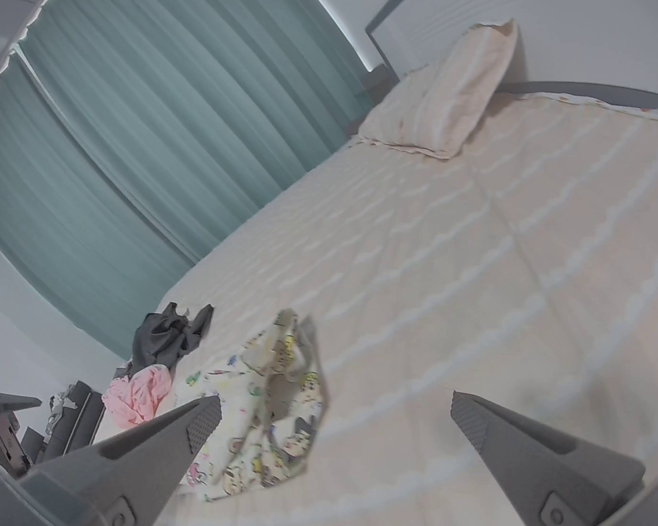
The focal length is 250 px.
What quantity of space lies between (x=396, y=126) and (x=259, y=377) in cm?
71.8

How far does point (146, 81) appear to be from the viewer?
3.556ft

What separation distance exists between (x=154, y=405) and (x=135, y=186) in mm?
1531

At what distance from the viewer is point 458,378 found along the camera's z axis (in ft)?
0.60

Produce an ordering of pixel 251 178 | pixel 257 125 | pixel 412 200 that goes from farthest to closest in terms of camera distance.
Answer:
pixel 251 178
pixel 257 125
pixel 412 200

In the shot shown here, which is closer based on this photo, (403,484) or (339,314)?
(403,484)

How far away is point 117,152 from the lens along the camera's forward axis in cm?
123.3

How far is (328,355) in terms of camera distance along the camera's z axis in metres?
0.29

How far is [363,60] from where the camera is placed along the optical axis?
1.28 m

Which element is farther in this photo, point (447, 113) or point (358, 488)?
point (447, 113)

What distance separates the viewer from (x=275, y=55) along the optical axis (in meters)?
1.20

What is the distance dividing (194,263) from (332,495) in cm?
185.6

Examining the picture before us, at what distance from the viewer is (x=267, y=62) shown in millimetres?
1215

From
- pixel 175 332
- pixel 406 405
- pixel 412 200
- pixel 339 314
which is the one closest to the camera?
pixel 406 405

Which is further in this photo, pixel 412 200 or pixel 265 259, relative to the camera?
pixel 265 259

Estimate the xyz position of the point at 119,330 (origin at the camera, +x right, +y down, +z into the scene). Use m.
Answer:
(-1.964, 0.602, 1.814)

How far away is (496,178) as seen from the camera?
0.33m

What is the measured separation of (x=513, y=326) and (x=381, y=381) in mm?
137

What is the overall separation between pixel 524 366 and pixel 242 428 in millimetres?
284

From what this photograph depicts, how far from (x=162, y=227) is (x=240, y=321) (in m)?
1.46

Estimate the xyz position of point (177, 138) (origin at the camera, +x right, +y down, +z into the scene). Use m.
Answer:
(-0.942, -0.788, 1.304)

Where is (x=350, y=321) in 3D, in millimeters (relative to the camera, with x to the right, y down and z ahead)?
(27, 76, 312)

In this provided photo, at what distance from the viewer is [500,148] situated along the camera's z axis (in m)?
0.38
